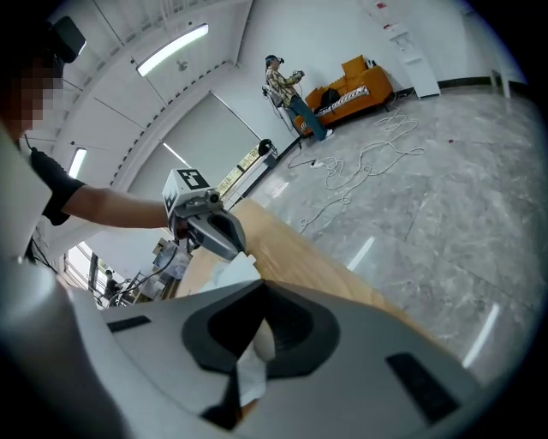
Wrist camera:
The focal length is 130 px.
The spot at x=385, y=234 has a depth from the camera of 45.3cm.
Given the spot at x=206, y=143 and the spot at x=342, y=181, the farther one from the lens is the spot at x=206, y=143.
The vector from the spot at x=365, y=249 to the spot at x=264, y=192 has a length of 198.7cm.
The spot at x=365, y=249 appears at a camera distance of 49.6cm.
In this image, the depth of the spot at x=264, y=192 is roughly 231.6cm.
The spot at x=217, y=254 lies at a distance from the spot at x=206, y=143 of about 349.2cm.
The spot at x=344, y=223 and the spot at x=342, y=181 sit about 41.7cm from each other.
